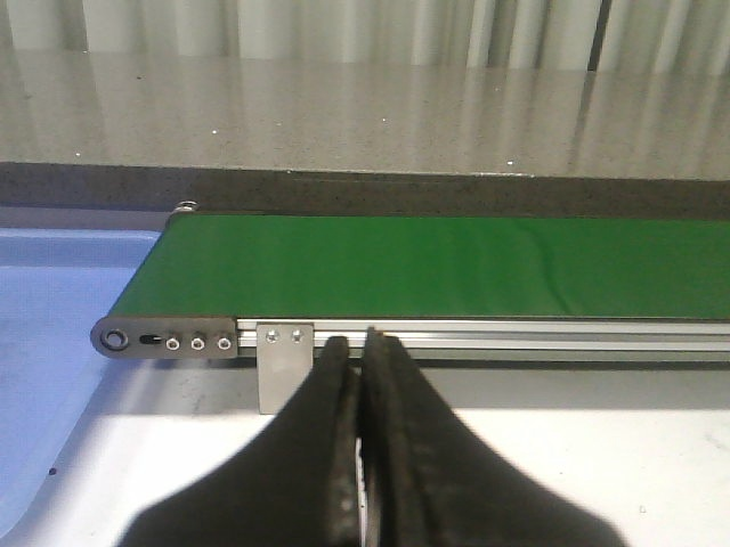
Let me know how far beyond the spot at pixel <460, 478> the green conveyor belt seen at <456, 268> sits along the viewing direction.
Roughly 32.3 centimetres.
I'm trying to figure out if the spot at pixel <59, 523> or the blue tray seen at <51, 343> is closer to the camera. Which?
The spot at pixel <59, 523>.
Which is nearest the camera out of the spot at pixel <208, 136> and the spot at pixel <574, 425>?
The spot at pixel <574, 425>.
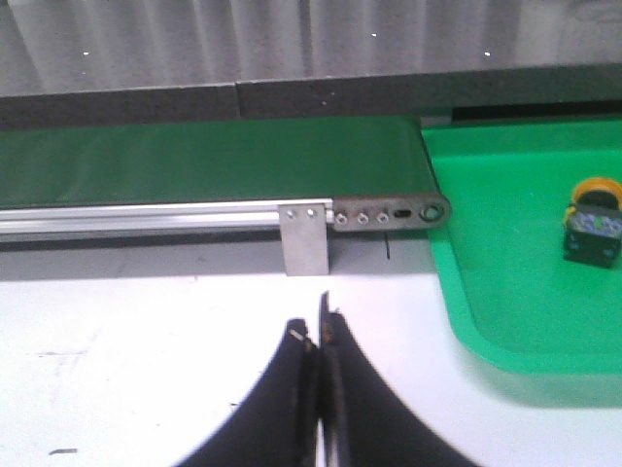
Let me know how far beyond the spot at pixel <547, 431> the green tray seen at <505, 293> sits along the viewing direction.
Roughly 8.6 centimetres.
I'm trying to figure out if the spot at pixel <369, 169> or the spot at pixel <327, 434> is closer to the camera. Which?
The spot at pixel <327, 434>.
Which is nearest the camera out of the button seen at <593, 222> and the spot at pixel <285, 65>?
The button seen at <593, 222>.
